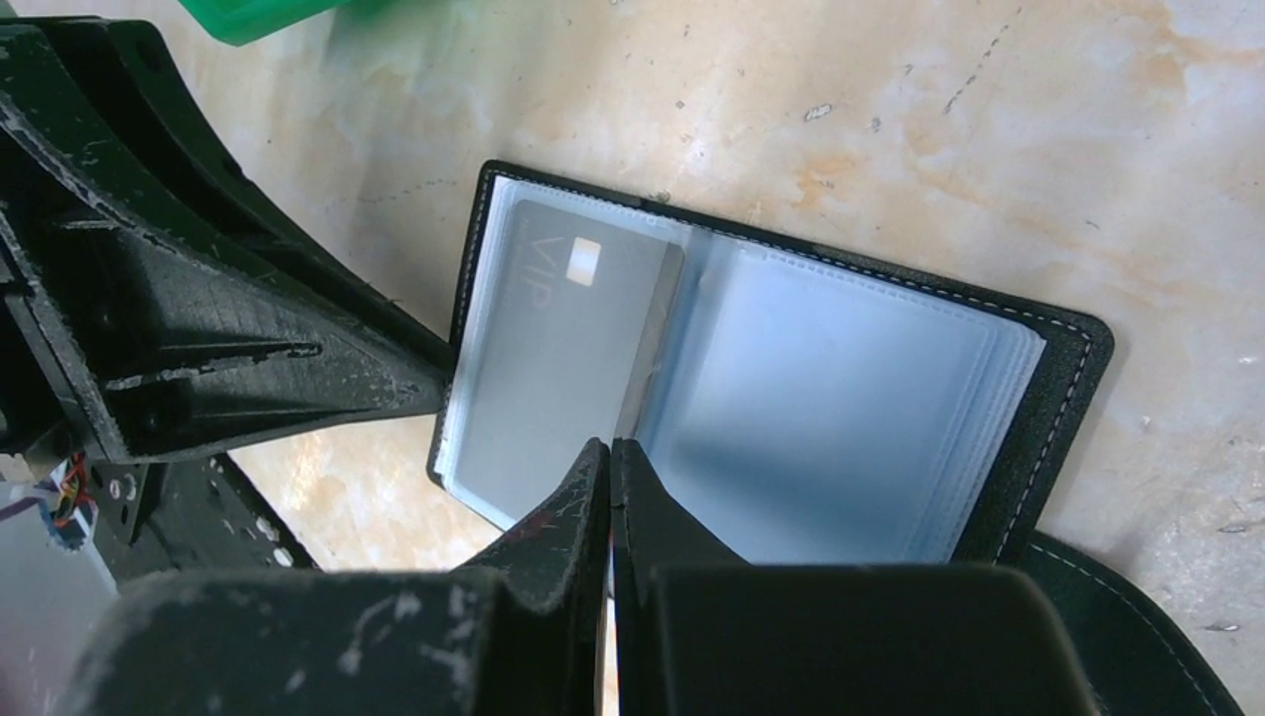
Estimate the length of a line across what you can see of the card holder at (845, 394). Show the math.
Physical span ≈ 15.4 cm
Edge pixels: (453, 331), (1051, 485)
Span in pixels = sqrt((1051 - 453)^2 + (485 - 331)^2) = 618 px
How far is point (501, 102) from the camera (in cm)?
18.9
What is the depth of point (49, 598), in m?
0.398
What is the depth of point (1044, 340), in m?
0.115
